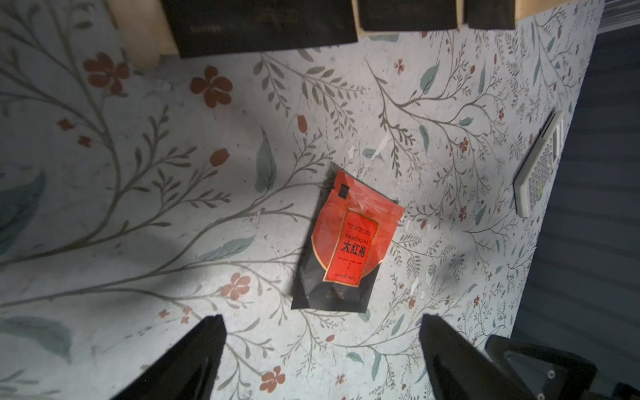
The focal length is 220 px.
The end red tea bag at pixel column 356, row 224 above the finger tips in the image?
yes
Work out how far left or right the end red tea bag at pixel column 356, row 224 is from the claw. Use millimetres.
right: 27
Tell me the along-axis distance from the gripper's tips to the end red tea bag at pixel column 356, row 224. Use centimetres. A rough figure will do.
8
